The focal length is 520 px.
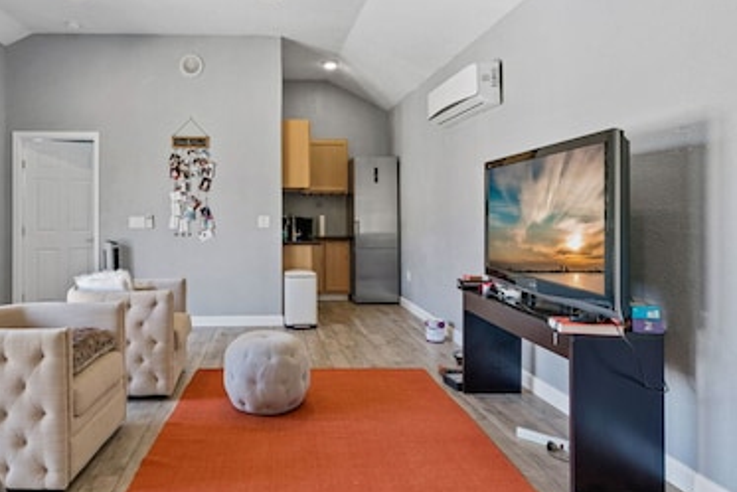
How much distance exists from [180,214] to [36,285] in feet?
5.73

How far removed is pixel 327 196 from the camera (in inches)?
293

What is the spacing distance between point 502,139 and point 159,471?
10.0 feet

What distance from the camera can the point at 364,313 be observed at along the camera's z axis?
628 cm

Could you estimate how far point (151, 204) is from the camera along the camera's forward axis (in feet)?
16.6

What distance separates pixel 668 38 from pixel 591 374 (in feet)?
4.73

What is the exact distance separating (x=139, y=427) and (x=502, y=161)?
2591 mm

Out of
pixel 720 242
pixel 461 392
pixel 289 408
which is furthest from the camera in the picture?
pixel 461 392

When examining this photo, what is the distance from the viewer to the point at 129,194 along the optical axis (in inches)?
198

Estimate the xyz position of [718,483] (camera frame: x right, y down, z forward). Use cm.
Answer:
(127, 88, 233)

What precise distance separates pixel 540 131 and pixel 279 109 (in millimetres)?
2817

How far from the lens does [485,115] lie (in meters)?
4.18

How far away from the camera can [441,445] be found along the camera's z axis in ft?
8.98

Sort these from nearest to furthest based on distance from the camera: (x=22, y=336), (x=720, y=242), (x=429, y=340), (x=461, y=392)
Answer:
(x=22, y=336)
(x=720, y=242)
(x=461, y=392)
(x=429, y=340)

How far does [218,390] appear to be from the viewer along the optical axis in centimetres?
330

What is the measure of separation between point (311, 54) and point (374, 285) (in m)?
2.99

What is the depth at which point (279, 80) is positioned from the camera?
5.24 metres

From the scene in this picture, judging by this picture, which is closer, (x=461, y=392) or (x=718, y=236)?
(x=718, y=236)

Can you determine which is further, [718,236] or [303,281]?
[303,281]

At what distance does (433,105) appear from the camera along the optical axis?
15.8ft

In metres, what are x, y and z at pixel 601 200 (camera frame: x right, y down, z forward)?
(0.94, -0.20, 2.39)

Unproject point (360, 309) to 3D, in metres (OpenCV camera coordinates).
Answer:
(-0.16, 0.76, 6.55)
